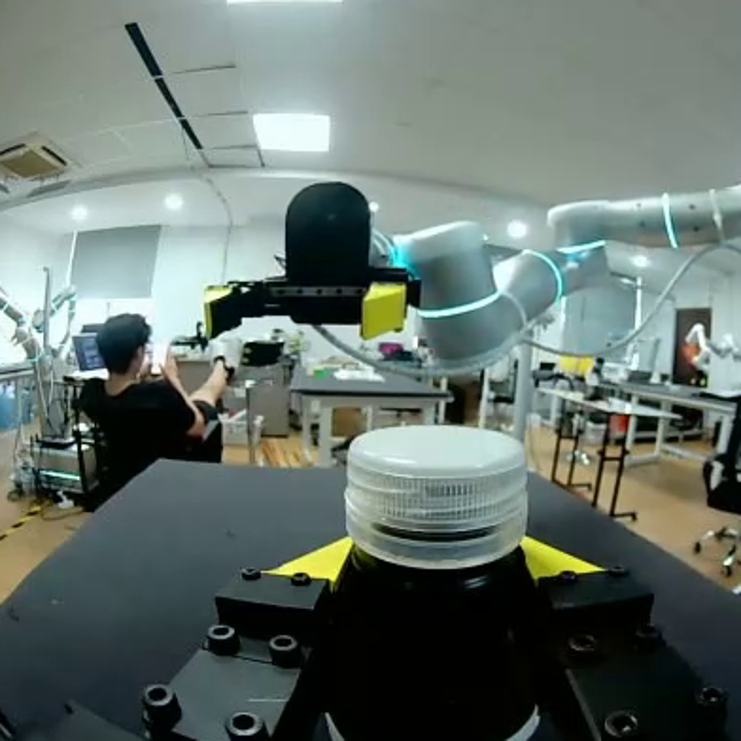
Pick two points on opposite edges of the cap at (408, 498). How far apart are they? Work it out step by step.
Real span ≈ 4.3 cm
Opposite edges: (344, 498), (526, 498)
Span in the image = 526 − 344 = 182 px
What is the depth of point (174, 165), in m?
3.153
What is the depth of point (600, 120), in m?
2.099
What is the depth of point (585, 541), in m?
0.451
